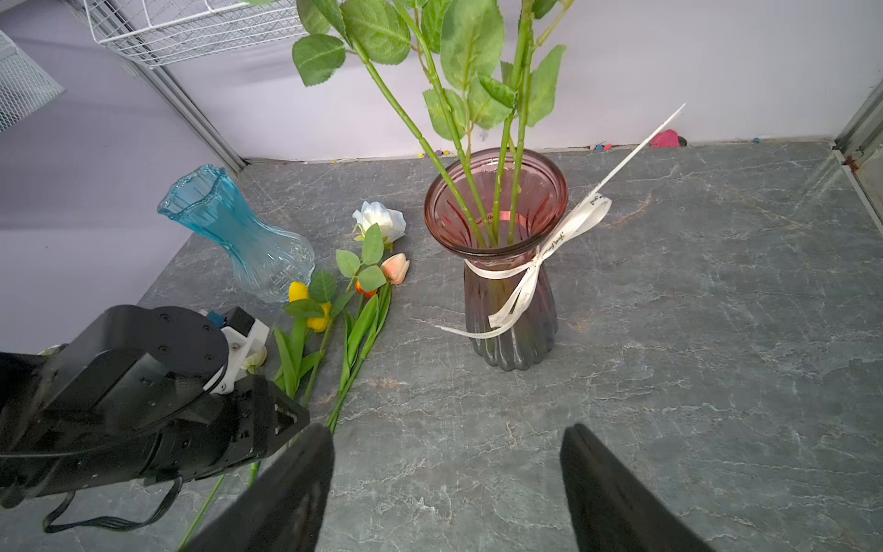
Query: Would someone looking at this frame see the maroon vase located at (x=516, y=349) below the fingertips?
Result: No.
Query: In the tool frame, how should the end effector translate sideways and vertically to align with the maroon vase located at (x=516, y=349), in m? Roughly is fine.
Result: Right: 0.07 m, down: 0.12 m.
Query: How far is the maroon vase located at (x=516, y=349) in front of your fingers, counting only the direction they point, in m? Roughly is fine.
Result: 0.19 m.
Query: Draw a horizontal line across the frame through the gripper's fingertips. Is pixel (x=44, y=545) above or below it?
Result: Below.
